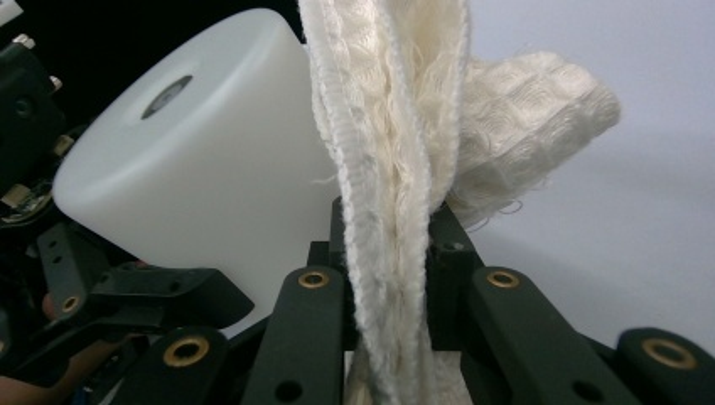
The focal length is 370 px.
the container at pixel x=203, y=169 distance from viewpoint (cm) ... 10
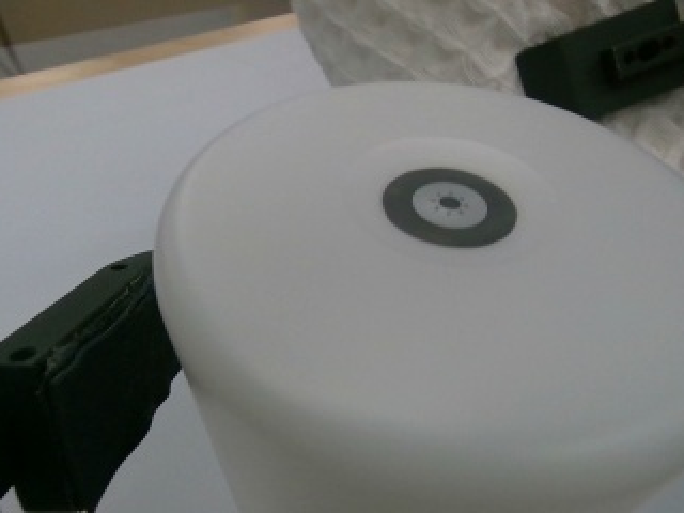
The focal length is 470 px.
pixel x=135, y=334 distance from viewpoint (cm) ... 8
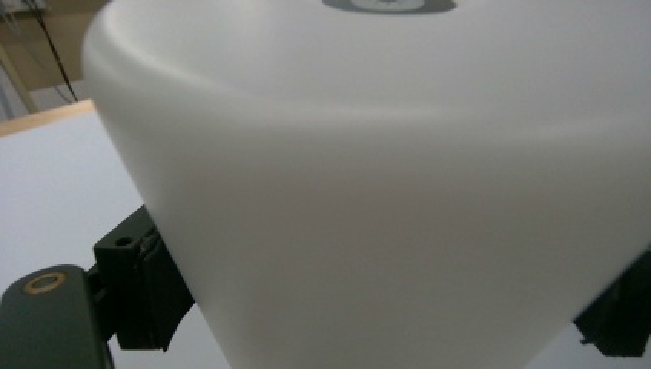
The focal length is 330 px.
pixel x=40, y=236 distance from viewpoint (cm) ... 22
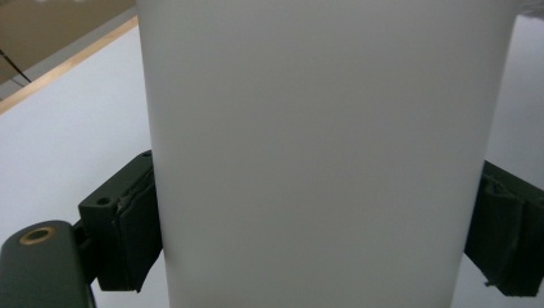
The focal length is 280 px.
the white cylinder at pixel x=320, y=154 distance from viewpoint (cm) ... 5
